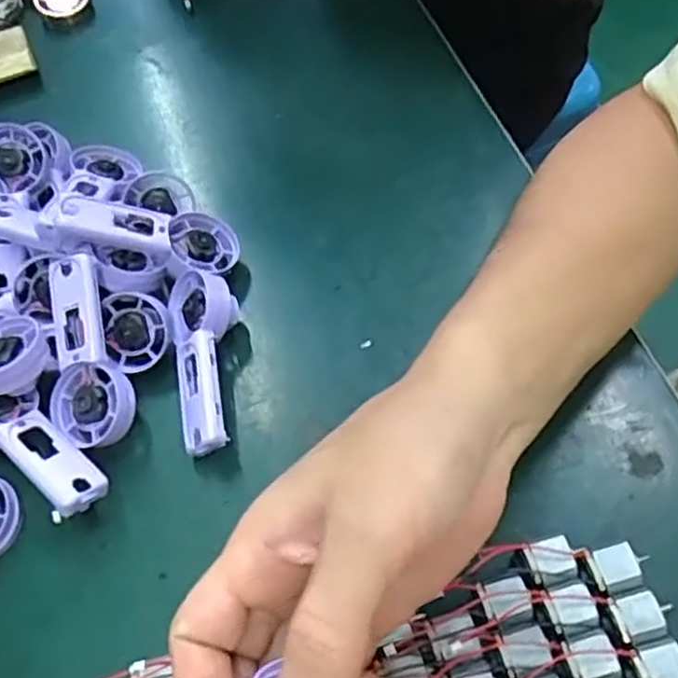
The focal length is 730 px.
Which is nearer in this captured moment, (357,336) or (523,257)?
(523,257)

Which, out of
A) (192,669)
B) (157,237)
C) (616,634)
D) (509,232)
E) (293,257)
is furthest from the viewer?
(293,257)

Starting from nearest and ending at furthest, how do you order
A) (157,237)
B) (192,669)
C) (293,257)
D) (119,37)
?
1. (192,669)
2. (157,237)
3. (293,257)
4. (119,37)

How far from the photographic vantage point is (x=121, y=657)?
1.025 ft

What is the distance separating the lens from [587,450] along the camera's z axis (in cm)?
34.2

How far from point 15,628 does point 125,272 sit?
0.576 ft

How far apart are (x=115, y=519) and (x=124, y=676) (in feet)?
0.236

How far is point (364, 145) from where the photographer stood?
0.464 m

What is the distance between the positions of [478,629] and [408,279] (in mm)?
187

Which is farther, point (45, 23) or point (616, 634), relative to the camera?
point (45, 23)

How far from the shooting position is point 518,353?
26.6 centimetres

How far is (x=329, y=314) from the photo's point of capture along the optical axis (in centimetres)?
39.5

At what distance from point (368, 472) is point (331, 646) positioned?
4.9cm

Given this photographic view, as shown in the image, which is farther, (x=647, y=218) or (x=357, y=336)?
(x=357, y=336)

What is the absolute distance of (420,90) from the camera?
1.568ft

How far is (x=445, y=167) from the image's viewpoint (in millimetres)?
445

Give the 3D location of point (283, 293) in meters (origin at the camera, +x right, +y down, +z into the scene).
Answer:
(-0.031, -0.025, 0.406)

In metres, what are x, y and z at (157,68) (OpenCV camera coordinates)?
(-0.125, -0.187, 0.502)

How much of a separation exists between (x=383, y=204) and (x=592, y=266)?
163 mm

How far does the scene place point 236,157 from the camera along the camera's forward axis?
0.461m

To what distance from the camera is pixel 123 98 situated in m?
0.483

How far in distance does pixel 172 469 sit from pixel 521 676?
17.9 centimetres

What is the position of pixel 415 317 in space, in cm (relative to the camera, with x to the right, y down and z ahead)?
(4.0, -1.1, 38.7)
